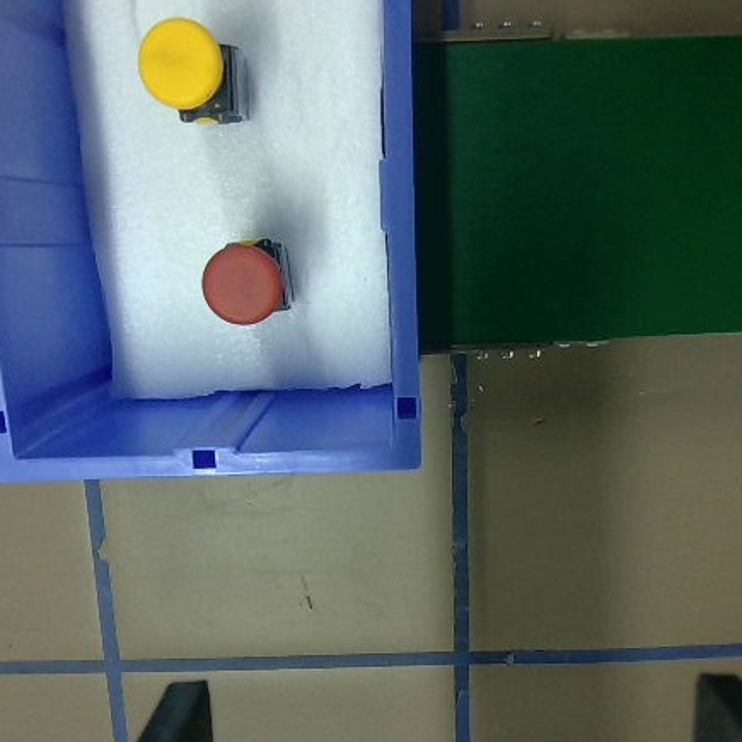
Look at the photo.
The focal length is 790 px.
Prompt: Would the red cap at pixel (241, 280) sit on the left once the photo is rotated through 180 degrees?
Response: no

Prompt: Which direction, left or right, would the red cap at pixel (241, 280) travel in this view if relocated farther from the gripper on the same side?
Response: left

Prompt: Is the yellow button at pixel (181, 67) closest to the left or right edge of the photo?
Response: left

